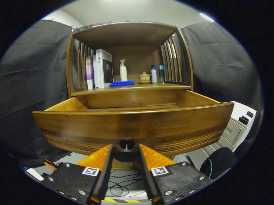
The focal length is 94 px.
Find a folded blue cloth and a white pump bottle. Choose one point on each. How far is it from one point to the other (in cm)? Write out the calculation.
Folded blue cloth: pixel (122, 83), depth ~ 54.4 cm
White pump bottle: pixel (123, 71), depth ~ 55.3 cm
Difference across the image ~ 9.8 cm
Depth difference = 55.3 - 54.4 = 0.9 cm
Distance = sqrt(difference across the image**2 + depth difference**2) = sqrt(9.8**2 + 0.9**2) = 9.8 cm
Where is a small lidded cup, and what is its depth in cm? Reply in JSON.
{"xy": [144, 77], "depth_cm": 54.0}
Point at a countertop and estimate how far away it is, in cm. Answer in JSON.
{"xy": [174, 86], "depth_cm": 33.5}
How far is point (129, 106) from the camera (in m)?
0.476
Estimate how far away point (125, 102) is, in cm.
47.0
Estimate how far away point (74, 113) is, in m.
0.139
